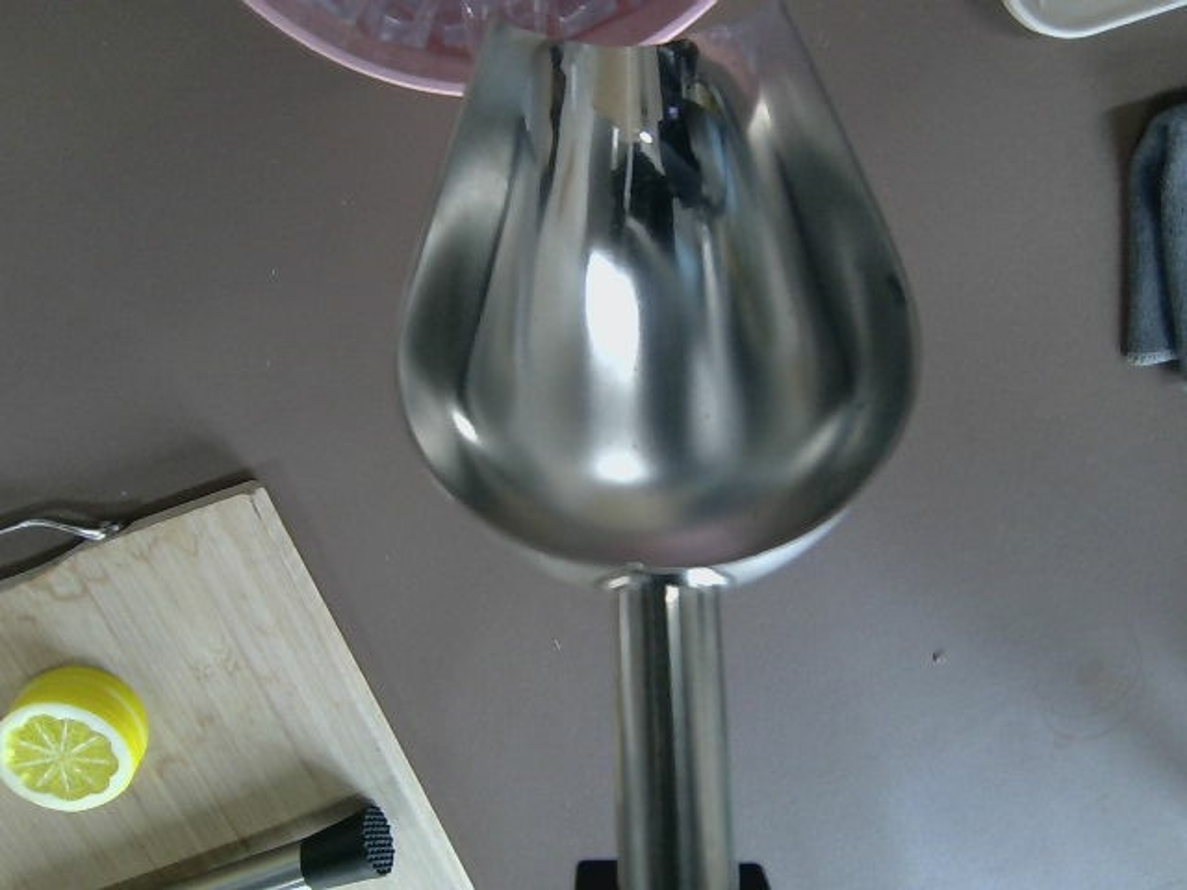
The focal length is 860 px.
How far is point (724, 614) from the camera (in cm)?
41.6
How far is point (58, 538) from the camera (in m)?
0.37
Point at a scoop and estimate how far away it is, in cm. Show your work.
Pixel: (657, 366)
Edges: (433, 472), (897, 434)
Span in the image = √((897 - 433)² + (472 - 434)²) = 466 px
Real span ≈ 8.1 cm
Depth = focal length × real span / span in the image = 860 × 8.1 / 466 = 14.9 cm
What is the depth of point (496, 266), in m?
0.15
